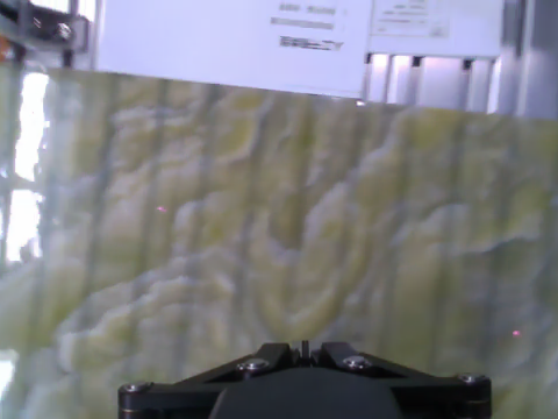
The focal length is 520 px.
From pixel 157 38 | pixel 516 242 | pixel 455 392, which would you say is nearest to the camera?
pixel 455 392

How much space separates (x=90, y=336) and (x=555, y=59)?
42.4 centimetres

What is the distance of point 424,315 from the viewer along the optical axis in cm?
40.3

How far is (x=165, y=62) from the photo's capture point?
42.2 cm

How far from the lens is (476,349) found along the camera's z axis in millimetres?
400

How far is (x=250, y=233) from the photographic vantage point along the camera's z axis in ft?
1.364

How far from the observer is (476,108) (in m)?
0.401

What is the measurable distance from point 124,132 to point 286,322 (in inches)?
7.76

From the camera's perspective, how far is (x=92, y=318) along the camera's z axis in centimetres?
42.8

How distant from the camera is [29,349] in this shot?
433 mm

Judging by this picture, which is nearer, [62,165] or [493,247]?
[493,247]

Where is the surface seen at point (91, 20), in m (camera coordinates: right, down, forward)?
(-0.148, -0.149, 0.427)

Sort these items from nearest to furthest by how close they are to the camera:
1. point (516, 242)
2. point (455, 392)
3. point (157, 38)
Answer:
1. point (455, 392)
2. point (516, 242)
3. point (157, 38)

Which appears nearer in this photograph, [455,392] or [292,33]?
[455,392]

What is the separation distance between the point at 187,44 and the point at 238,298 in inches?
8.02

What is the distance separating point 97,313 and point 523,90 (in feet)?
1.238

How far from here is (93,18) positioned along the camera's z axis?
0.427 metres

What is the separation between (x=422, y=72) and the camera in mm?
404

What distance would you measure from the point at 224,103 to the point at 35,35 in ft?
0.513

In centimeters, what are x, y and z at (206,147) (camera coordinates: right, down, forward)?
(-5.7, -4.9, 41.9)

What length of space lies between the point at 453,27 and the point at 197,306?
297 millimetres

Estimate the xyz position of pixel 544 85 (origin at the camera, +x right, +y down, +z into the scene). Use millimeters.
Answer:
(206, -96, 396)

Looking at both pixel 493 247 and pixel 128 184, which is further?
pixel 128 184
